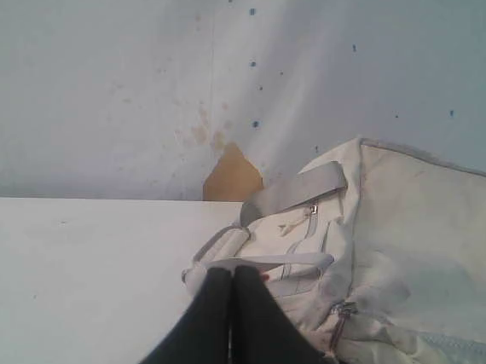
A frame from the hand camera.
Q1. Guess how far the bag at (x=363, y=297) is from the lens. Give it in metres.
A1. 0.330 metres

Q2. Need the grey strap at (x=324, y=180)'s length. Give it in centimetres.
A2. 15.8 centimetres

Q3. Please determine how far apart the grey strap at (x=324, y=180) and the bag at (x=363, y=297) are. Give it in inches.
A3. 9.3 inches

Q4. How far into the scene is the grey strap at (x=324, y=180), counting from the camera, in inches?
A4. 21.5 inches

